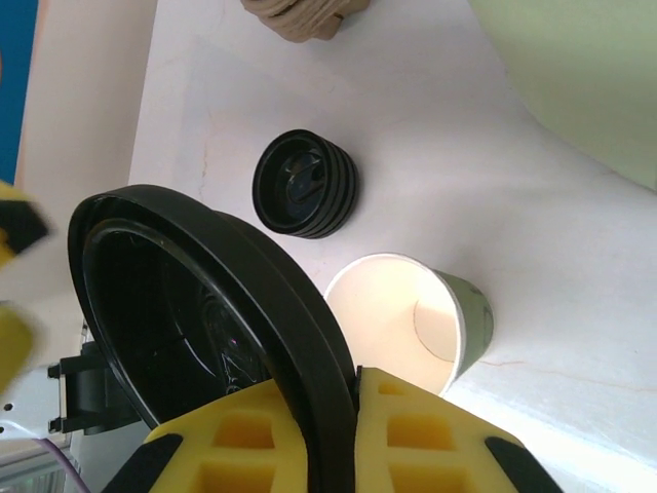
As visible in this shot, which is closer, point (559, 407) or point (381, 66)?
point (559, 407)

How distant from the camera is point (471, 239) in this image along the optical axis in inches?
11.84

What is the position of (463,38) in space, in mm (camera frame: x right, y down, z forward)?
(108, -164, 316)

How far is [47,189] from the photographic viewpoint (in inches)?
24.47

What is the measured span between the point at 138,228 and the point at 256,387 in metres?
0.039

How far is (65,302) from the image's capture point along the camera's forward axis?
670mm

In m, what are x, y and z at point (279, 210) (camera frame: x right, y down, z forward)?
(-0.042, -0.033, 0.366)

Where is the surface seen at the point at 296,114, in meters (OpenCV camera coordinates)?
(-0.032, -0.138, 0.422)

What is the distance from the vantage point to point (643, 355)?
0.769ft

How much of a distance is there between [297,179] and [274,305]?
30.8 cm

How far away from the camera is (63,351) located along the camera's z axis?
679mm

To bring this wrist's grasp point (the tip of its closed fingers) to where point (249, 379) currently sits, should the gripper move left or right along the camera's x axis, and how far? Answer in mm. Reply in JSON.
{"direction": "left", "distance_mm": 23}

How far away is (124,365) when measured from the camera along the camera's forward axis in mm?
118

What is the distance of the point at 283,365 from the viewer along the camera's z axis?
0.062 meters

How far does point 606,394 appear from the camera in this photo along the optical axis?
0.799ft

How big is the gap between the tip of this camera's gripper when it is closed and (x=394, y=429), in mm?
27

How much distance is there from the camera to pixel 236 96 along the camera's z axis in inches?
19.10

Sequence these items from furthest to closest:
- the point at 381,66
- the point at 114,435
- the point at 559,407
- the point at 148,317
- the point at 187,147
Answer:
the point at 114,435 > the point at 187,147 > the point at 381,66 > the point at 559,407 > the point at 148,317

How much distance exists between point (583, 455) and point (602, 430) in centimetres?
2.0

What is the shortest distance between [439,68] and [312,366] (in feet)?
1.066

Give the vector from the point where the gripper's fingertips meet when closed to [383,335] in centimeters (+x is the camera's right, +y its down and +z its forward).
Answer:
(3.9, 3.0, 19.5)

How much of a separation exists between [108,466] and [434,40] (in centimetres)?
71.5

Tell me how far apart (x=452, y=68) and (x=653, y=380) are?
0.253 m

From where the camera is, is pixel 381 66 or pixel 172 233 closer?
pixel 172 233

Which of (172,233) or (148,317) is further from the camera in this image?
(148,317)

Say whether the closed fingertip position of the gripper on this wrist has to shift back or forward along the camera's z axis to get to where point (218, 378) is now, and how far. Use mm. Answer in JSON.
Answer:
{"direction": "forward", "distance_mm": 30}

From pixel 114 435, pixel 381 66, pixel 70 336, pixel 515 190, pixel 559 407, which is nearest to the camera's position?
pixel 559 407
